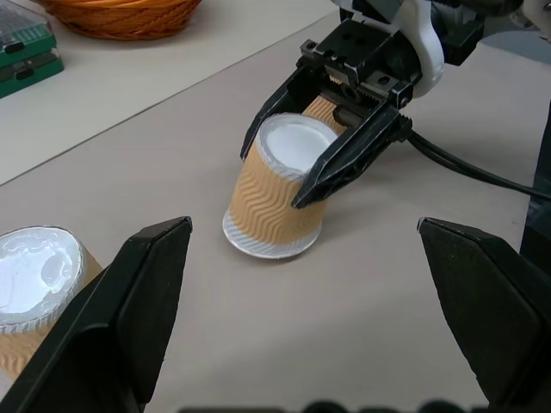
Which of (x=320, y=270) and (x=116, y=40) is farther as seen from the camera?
(x=116, y=40)

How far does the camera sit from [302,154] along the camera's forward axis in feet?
0.67

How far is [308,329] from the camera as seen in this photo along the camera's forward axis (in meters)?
0.21

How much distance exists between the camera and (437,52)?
0.641 ft

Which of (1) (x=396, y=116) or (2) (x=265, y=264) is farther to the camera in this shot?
(2) (x=265, y=264)

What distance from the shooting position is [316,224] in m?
0.24

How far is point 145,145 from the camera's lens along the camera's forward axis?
12.62 inches

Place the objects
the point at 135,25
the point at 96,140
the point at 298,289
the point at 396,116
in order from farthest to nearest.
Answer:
the point at 135,25
the point at 96,140
the point at 298,289
the point at 396,116

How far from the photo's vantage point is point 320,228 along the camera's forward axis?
0.833 ft

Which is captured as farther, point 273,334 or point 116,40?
point 116,40

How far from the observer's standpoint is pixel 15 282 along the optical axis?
141 millimetres

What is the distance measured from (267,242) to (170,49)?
0.34 m

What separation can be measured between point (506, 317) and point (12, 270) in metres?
0.18

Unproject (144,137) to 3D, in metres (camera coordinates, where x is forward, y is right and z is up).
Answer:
(0.329, -0.127, 0.070)

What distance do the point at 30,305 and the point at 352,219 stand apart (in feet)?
0.71

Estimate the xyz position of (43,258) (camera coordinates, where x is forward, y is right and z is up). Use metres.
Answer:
(0.149, -0.103, -0.022)

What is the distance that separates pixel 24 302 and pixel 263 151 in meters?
0.13

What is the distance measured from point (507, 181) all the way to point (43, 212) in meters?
0.41

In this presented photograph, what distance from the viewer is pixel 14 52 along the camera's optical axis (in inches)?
13.37

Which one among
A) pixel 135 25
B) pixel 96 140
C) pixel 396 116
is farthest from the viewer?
pixel 135 25

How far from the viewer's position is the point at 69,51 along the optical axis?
16.61 inches

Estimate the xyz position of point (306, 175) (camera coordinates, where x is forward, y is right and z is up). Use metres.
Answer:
(0.194, 0.018, 0.019)

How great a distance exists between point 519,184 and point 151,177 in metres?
0.34
